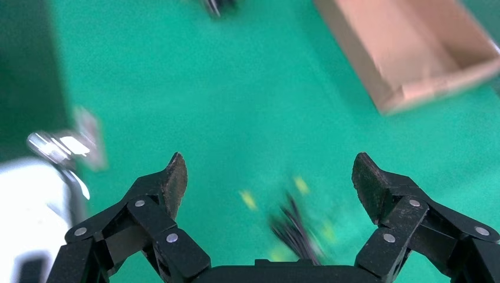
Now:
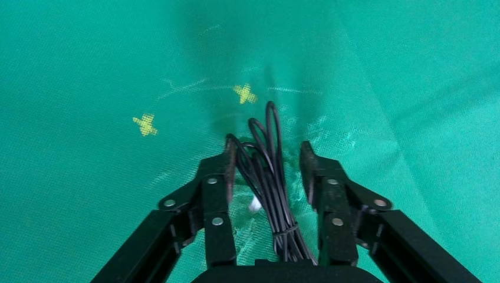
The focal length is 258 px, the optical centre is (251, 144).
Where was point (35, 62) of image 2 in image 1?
[192, 158]
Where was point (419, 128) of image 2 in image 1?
hidden
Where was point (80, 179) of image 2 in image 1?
[211, 223]
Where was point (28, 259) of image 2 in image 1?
hidden
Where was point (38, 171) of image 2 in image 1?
[191, 216]
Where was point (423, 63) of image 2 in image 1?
[414, 160]
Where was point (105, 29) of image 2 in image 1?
[227, 140]
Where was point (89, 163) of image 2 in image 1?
[216, 214]
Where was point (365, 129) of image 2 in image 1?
hidden
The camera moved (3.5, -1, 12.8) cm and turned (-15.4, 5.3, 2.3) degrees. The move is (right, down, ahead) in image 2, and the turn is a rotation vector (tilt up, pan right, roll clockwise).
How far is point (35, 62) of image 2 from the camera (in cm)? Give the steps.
In image 1: (192, 158)
Lens distortion: small
Corrected for the turn = (192, 158) rotated by (15.4, -5.3, -2.3) degrees = (164, 90)
Disparity in x = 164 - 35 = 129 px
Pixels from centre = 164 - 251 = -87 px
Depth = (focal length · move right - pixels from centre · move ahead) / disparity = (258 · 3.5 - (-87) · 12.8) / 129 = (903 - (-1113.6)) / 129 = 2016.6 / 129 = 15.6 cm
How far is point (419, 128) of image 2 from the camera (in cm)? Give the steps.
In image 1: hidden, so can't triangulate
Depth ≈ 20.0 cm
